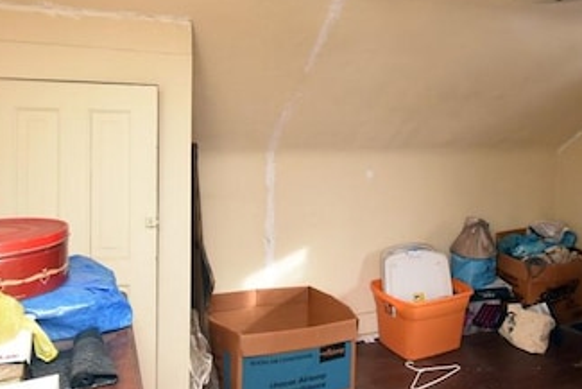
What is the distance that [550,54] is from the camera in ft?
7.96

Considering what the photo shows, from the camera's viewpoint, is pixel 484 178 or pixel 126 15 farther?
pixel 484 178

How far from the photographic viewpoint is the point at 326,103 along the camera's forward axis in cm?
245

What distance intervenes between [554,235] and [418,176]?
1182 millimetres

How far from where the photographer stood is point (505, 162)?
11.4ft

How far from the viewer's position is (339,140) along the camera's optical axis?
2.83 meters

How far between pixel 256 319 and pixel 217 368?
0.40 m

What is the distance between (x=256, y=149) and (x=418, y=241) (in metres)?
1.41

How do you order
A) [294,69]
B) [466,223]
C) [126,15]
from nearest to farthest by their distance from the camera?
[126,15] → [294,69] → [466,223]

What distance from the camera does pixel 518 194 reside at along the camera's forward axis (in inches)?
140

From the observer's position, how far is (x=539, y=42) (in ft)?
7.50

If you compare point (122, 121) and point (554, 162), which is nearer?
point (122, 121)

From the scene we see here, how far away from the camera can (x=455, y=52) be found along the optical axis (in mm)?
2250

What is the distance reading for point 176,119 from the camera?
5.97 ft

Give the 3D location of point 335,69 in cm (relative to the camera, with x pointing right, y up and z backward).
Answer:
(23, 64, -220)

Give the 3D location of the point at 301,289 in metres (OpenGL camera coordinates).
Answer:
(0.07, -0.57, -2.91)

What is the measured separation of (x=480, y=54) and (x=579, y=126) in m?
1.59

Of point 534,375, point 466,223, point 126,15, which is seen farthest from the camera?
point 466,223

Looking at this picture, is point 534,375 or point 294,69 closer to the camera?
point 294,69

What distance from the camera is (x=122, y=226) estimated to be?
177cm

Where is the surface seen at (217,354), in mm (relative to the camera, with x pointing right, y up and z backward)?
(-389, -831, -2536)

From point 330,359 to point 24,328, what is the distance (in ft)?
6.09

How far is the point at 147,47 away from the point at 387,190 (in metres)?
1.96
